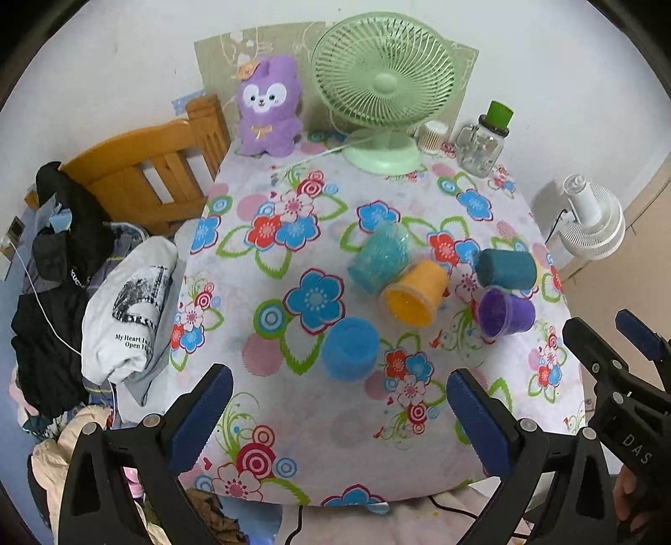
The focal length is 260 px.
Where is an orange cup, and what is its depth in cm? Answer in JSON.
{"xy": [414, 292], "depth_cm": 28.9}
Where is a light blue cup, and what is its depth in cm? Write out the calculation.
Location: (379, 257)
Edge pixels: (364, 242), (402, 272)
Size in pixels = √((402 - 364)² + (272 - 242)²) = 48 px
Physical size ≈ 6.4 cm
Depth = focal length · physical size / size in pixels = 260 · 6.4 / 48 = 34.7 cm
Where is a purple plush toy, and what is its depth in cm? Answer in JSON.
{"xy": [268, 107], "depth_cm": 39.1}
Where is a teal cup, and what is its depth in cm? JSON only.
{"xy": [506, 268], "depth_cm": 33.6}
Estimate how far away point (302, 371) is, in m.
0.318
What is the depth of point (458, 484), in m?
0.252
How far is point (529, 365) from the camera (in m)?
0.321
